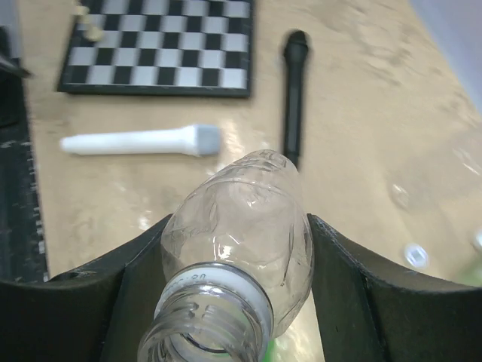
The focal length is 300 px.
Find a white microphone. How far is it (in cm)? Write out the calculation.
Pixel: (194, 139)
Edges: (61, 140), (220, 140)
Apparent size = 220 − 61 = 159 px
Actual size ≈ 23.5 cm
Depth = focal length × actual size / apparent size = 300 × 23.5 / 159 = 44.3 cm
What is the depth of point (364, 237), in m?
0.419
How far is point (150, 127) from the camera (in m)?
0.467
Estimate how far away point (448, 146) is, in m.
0.463
